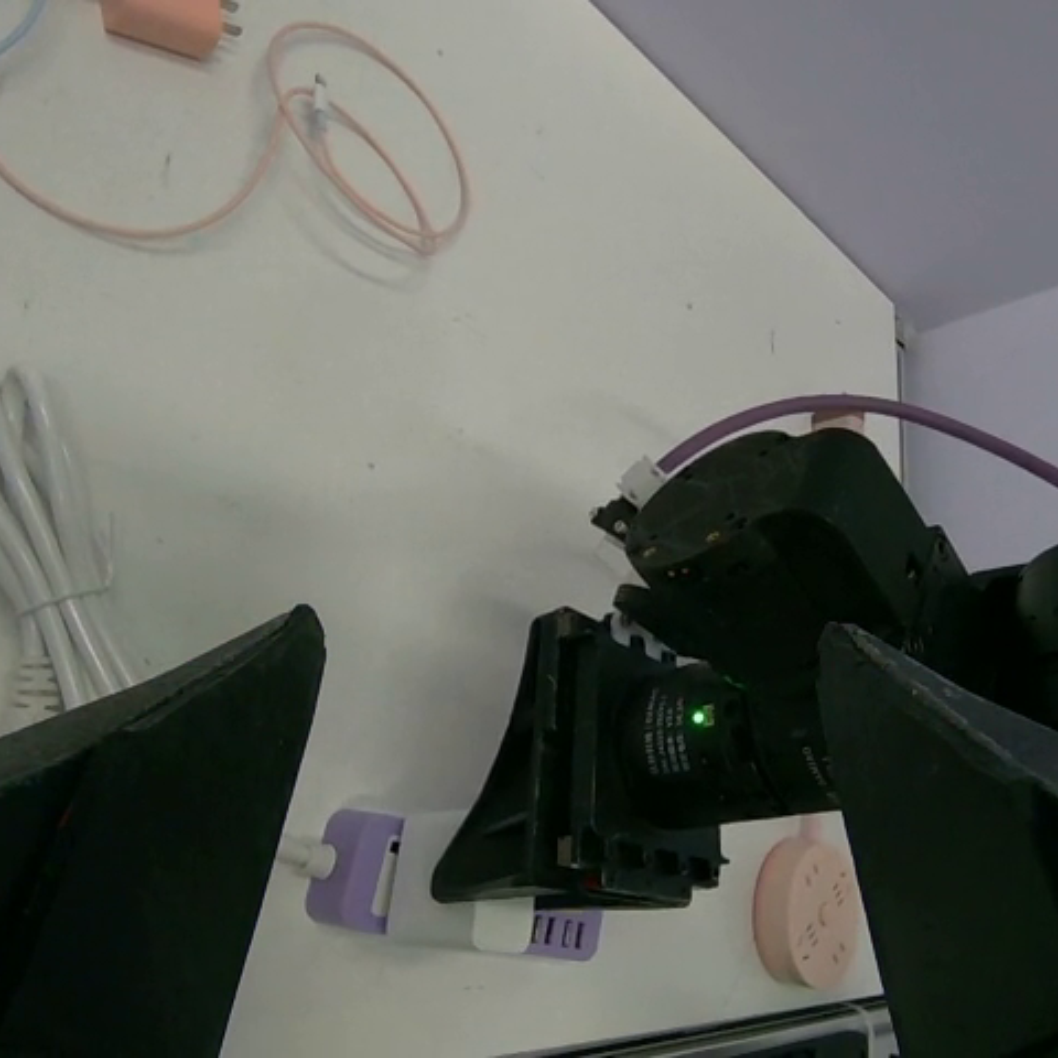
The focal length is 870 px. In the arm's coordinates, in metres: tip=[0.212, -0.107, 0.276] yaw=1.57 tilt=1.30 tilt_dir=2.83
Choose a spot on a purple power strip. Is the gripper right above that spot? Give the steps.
Purple power strip: pixel (349, 898)
Going straight down, the gripper lands at: (67, 705)
Gap right in the picture ≈ 0.111 m
Gap up in the picture ≈ -0.074 m
Picture right, in the arm's axes = (cos(yaw), sin(yaw)) = (cos(1.57), sin(1.57)) = (0.001, 1.000)
Picture up, in the arm's axes = (-sin(yaw), cos(yaw)) = (-1.000, 0.001)
Move = gap right × picture right + gap up × picture up = 0.111 × (0.001, 1.000) + (-0.074) × (-1.000, 0.001) = (0.074, 0.111) m
Target = tip + move = (0.212, -0.107) + (0.074, 0.111) = (0.286, 0.004) m
Length of the move = √(0.074² + 0.111²) = 0.133 m
Lined up (within 0.02 m)? 0.133 ≥ 0.02, so no
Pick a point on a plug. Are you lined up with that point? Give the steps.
Plug: pixel (168, 34)
Going straight down, the gripper lands at: (67, 705)
Gap right in the picture ≈ -0.015 m, ignoring height (the point only appears right of the landing spot because of the viewpoint)
Gap up in the picture ≈ 0.290 m
Picture right, in the arm's axes = (cos(yaw), sin(yaw)) = (cos(1.57), sin(1.57)) = (0.001, 1.000)
Picture up, in the arm's axes = (-sin(yaw), cos(yaw)) = (-1.000, 0.001)
Move = gap right × picture right + gap up × picture up = -0.015 × (0.001, 1.000) + 0.290 × (-1.000, 0.001) = (-0.290, -0.015) m
Target = tip + move = (0.212, -0.107) + (-0.290, -0.015) = (-0.078, -0.122) m
Length of the move = √((-0.290)² + (-0.015)²) = 0.290 m
Lined up (within 0.02 m)? 0.290 ≥ 0.02, so no
